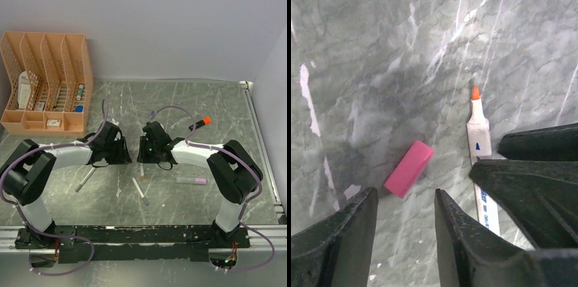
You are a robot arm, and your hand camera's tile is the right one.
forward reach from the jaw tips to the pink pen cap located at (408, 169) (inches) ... 0.4
